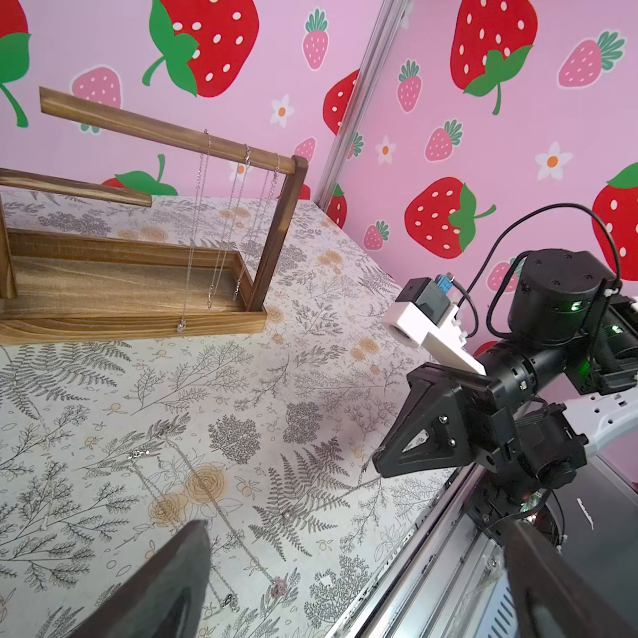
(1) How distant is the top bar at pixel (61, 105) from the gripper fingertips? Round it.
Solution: 37 centimeters.
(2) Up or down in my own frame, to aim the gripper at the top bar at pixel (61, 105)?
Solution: Up.
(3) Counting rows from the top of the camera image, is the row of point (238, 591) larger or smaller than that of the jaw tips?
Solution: Larger.
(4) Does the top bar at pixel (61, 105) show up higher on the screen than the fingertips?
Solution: Yes.
